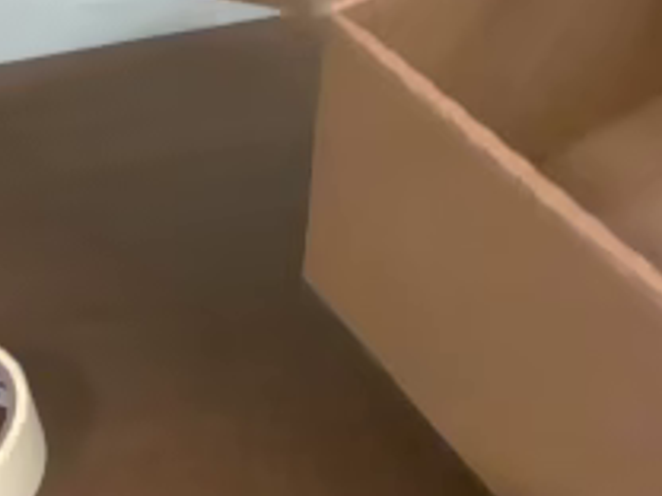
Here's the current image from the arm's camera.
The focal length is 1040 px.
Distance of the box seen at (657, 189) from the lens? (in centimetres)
It's about 35.0 centimetres away.

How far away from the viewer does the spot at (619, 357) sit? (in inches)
Maybe 8.2 inches.

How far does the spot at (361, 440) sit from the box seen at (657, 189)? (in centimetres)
It comes to 12.5 centimetres.

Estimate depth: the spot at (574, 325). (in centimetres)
About 21.5 centimetres from the camera.

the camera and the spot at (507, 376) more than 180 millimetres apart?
yes

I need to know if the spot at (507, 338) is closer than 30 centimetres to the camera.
yes

